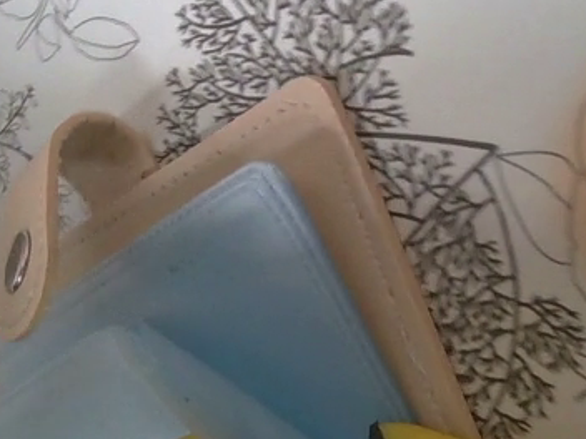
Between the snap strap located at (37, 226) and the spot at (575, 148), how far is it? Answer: 8.2cm
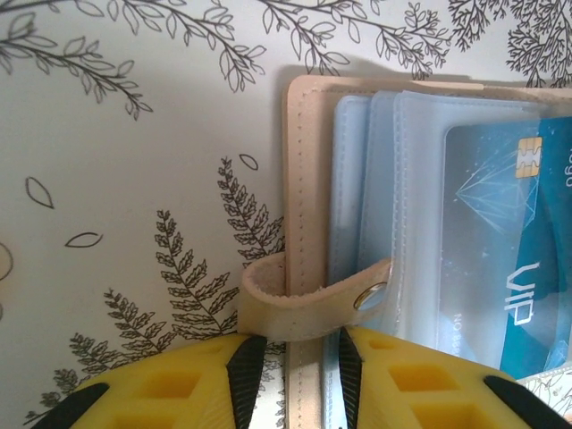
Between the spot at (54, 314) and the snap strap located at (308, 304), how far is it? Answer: 5.5cm
